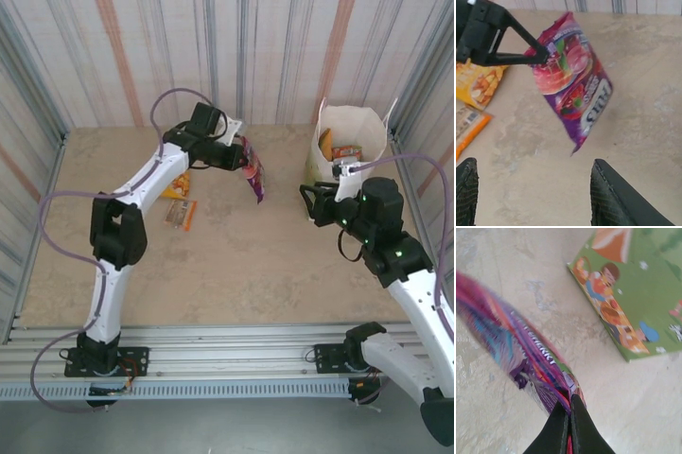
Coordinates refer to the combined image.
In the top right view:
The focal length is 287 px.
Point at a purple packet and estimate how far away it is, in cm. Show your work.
Pixel: (572, 78)
Endpoints: (545, 30), (594, 123)
Size in pixels = √((594 - 545)² + (123 - 30)²) = 105 px
Real size ≈ 13.6 cm
Depth = focal length · real size / size in pixels = 287 · 13.6 / 105 = 37.2 cm
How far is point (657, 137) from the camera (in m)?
0.413
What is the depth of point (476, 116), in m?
0.522
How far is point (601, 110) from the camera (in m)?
0.381
